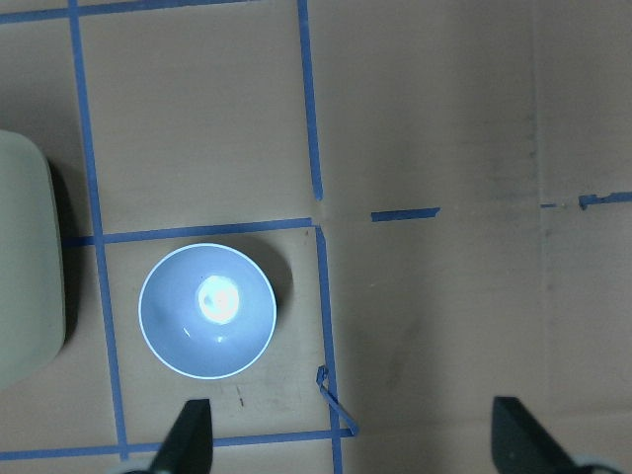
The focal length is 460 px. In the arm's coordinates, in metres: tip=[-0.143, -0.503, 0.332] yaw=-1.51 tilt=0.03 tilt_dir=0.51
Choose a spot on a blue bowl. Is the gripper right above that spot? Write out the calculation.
Blue bowl: at (207, 305)
Going straight down, the gripper lands at: (333, 265)
Error right in the picture ≈ -0.139 m
Error up in the picture ≈ -0.043 m
Picture right, in the arm's axes = (cos(yaw), sin(yaw)) = (cos(-1.51), sin(-1.51)) = (0.061, -0.998)
Picture up, in the arm's axes = (-sin(yaw), cos(yaw)) = (0.998, 0.061)
Move = error right × picture right + error up × picture up = -0.139 × (0.061, -0.998) + (-0.043) × (0.998, 0.061) = (-0.051, 0.136) m
Goal = tip + move = (-0.143, -0.503) + (-0.051, 0.136) = (-0.194, -0.367) m
Length of the move = √((-0.051)² + 0.136²) = 0.145 m
Lined up (within 0.02 m)? 0.145 ≥ 0.02, so no
